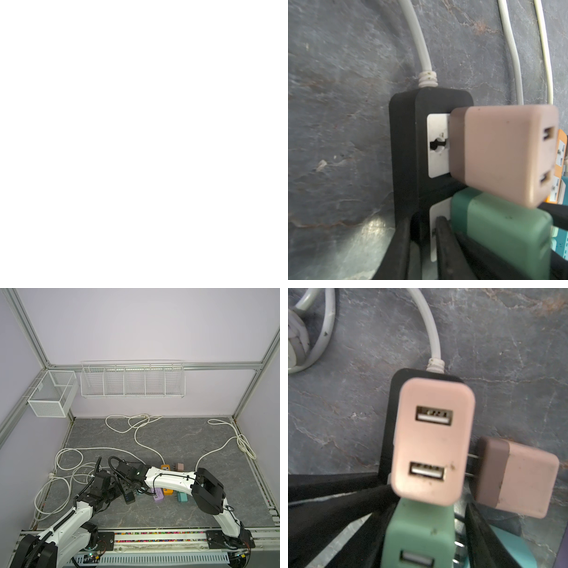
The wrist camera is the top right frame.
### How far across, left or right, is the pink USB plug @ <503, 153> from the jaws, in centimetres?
3.6 cm to the right

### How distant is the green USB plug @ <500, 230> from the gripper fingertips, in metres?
0.045 m

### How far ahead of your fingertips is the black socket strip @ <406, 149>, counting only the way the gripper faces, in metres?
0.017 m

